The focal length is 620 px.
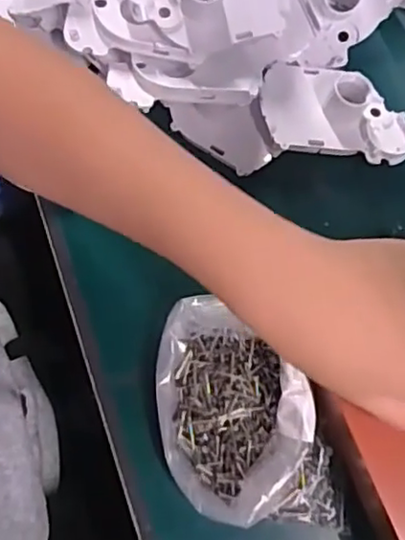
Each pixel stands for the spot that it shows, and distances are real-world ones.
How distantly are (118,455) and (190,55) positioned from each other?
255 mm

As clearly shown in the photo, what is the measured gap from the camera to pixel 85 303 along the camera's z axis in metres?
0.399

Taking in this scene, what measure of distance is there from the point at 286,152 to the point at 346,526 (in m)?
0.231

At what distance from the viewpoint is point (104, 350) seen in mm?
391

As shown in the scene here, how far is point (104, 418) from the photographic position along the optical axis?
386mm

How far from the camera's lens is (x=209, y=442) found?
0.375 meters

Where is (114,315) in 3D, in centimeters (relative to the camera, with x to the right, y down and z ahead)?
(-5.6, 2.8, 39.2)

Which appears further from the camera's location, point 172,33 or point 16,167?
point 172,33

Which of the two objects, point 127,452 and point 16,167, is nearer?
point 16,167

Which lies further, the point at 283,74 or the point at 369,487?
the point at 283,74

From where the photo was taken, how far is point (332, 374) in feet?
0.911

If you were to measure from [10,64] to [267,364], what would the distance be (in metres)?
0.228

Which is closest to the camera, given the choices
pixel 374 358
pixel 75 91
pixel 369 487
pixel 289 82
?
pixel 374 358

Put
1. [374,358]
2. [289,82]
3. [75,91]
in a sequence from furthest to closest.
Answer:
1. [289,82]
2. [75,91]
3. [374,358]

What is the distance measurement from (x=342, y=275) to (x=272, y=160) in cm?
16.7

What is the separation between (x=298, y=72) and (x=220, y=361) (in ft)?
0.685

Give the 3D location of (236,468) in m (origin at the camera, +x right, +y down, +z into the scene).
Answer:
(0.019, 0.114, 0.369)

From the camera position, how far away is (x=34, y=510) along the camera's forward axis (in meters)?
0.364

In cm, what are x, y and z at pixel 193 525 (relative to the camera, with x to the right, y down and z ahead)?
(-0.6, 14.6, 37.2)

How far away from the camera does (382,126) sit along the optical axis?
1.393 feet

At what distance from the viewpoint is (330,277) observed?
27.1 centimetres

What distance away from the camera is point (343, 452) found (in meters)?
0.369

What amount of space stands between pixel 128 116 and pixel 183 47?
11.5 centimetres
